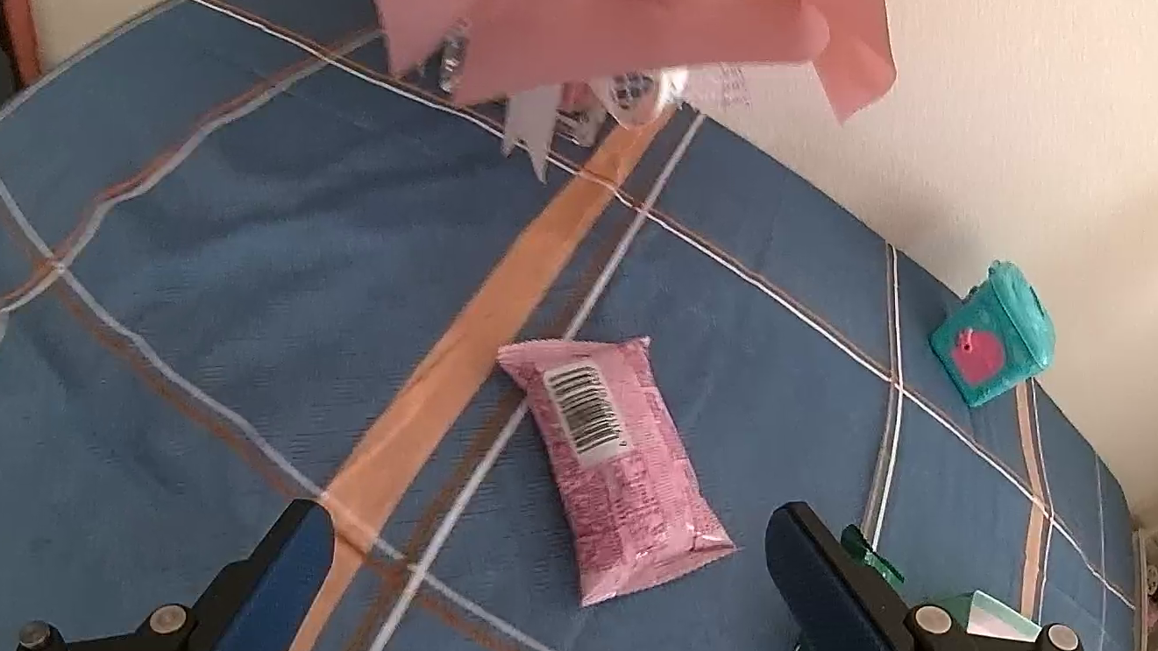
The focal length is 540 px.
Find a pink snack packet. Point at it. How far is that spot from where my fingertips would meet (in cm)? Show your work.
Where the fingertips would meet: at (545, 495), depth ≈ 13.1 cm
Pink snack packet: at (643, 526), depth ≈ 17.9 cm
Forward = object depth − fingertip depth = 17.9 − 13.1 = 4.8 cm
Right of the fingertips ≈ 3.4 cm
Down from the fingertips ≈ 2.5 cm
Straight-line distance = √(forward² + right² + down²) = √(4.8² + 3.4² + 2.5²) = 6.4 cm
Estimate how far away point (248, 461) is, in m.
0.18
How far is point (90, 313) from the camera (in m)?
0.18
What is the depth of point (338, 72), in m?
0.30
